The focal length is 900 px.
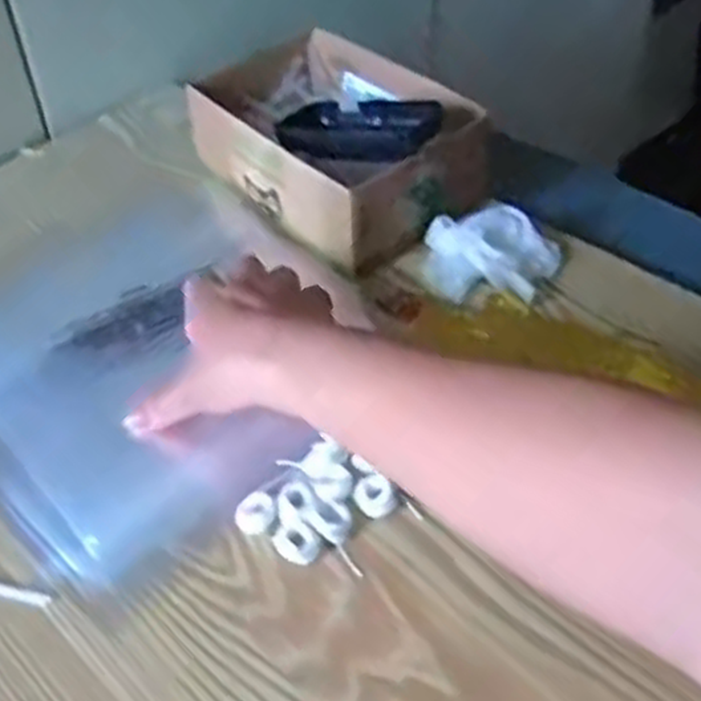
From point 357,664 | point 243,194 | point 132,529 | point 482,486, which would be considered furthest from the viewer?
point 243,194

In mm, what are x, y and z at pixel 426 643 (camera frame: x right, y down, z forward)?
(34, 131, 409)

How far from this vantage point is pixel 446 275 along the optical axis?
569 mm

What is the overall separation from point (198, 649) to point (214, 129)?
0.351m

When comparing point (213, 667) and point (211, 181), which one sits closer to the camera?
point (213, 667)

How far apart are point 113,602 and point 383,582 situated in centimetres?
12.8

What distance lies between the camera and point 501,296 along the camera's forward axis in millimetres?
557

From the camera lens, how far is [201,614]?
1.378 ft

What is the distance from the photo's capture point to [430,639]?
41.0 cm

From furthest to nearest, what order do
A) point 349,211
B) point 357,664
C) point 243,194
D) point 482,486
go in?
point 243,194
point 349,211
point 357,664
point 482,486

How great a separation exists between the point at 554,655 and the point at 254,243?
319 mm

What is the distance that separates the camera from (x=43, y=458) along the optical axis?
48.8 centimetres

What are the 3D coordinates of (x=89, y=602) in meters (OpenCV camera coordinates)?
(-0.124, 0.119, 0.425)

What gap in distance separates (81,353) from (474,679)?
301 mm

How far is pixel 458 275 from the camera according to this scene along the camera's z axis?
568 millimetres

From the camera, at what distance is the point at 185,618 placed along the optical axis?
1.373ft

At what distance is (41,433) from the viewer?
0.502m

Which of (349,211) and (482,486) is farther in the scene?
(349,211)

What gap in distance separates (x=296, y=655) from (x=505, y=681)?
0.301ft

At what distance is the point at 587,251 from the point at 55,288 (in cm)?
35.1

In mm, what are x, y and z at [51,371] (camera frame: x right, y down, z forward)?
(-181, 12, 539)

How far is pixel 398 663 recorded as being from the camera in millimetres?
403
